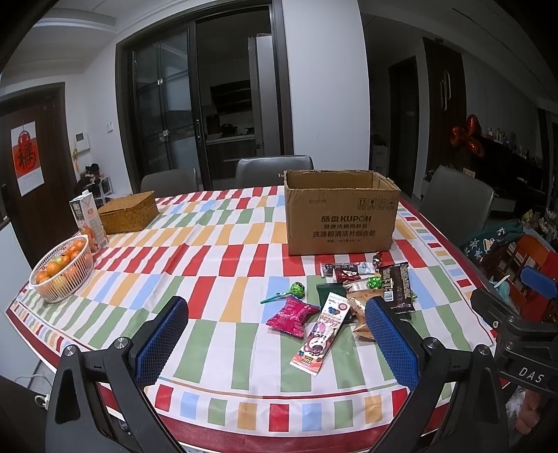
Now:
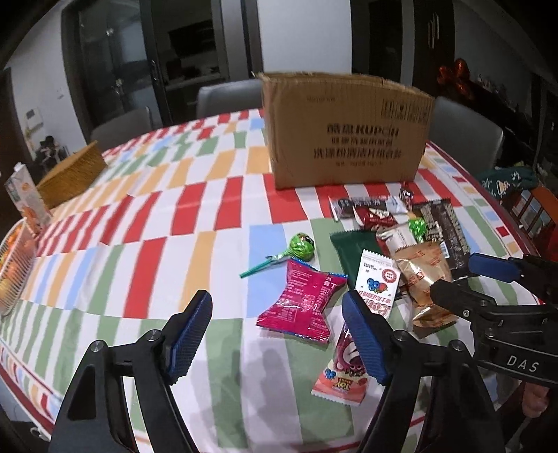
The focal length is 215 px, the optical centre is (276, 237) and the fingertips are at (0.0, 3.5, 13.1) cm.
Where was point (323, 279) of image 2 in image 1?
[304, 305]
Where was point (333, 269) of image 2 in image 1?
[314, 303]
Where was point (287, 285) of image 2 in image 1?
[284, 306]
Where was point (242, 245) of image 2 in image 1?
[263, 286]
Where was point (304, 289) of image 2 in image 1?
[293, 308]
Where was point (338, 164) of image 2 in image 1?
[329, 241]
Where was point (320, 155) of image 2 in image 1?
[317, 236]
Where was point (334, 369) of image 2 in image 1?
[303, 350]
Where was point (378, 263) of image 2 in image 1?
[337, 299]
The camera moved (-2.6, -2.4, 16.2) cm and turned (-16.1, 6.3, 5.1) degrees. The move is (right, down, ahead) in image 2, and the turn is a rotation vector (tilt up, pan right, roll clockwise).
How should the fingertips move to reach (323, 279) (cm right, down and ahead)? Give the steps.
In image 1: (304, 305)
Lens distortion: small
Without the rotation = (304, 305) rotated by (16.1, -6.3, -5.1) degrees = (282, 241)
Parallax in x = 282 - 323 = -41 px
Pixels from centre = 282 - 276 = 6 px
Depth = (focal length * move right - pixels from centre * move ahead) / parallax = (215 * (-2.6) - 6 * 16.2) / (-41) = (-559 - 97.2) / (-41) = -656.2 / (-41) = 16.0 cm
Right of the camera ≈ 3.6 cm
Down from the camera ≈ 3.3 cm
Offset = (right, down, depth) - fingertips = (3.6, 3.3, 16.0) - (0.0, 3.5, 13.1) = (3.6, -0.2, 2.9) cm
Between the fingers? no
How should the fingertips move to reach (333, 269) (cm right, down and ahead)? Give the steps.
In image 1: (314, 303)
Lens distortion: small
Without the rotation = (314, 303) rotated by (16.1, -6.3, -5.1) degrees = (292, 238)
Parallax in x = 292 - 333 = -41 px
Pixels from centre = 292 - 276 = 16 px
Depth = (focal length * move right - pixels from centre * move ahead) / parallax = (215 * (-2.6) - 16 * 16.2) / (-41) = (-559 - 259.2) / (-41) = -818.2 / (-41) = 20.0 cm
Right of the camera ≈ 5.5 cm
Down from the camera ≈ 3.1 cm
Offset = (right, down, depth) - fingertips = (5.5, 3.1, 20.0) - (0.0, 3.5, 13.1) = (5.5, -0.4, 6.9) cm
Between the fingers? no
